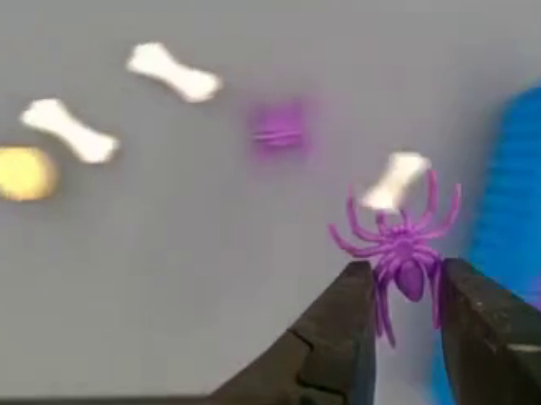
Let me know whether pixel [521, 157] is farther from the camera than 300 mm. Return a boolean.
false

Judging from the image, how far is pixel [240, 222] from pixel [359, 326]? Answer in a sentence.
I get 121 mm.

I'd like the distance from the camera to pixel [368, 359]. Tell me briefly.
84 mm.

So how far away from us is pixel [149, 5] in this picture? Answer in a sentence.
Pixel [149, 5] sits about 180 mm away.

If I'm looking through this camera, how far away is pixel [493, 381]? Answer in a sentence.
The camera is 72 mm from pixel [493, 381].

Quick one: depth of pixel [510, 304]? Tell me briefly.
Roughly 79 mm from the viewpoint.

